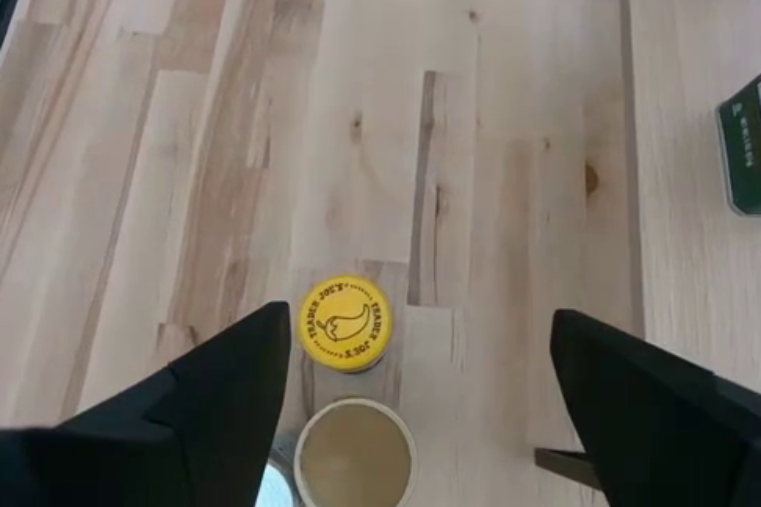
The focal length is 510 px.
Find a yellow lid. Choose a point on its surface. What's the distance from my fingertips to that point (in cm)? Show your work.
Where the fingertips would meet: at (427, 328), depth ≈ 10.9 cm
Yellow lid: at (345, 316), depth ≈ 25.9 cm
Forward = object depth - fingertip depth = 25.9 - 10.9 = 15.0 cm
Right of the fingertips ≈ -2.7 cm
Down from the fingertips ≈ 1.9 cm
Total distance = √(forward² + right² + down²) = √(15.0² + (-2.7)² + 1.9²) = 15.4 cm
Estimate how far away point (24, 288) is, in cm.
37.5
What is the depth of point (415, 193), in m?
0.394
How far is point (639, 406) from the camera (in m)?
0.077
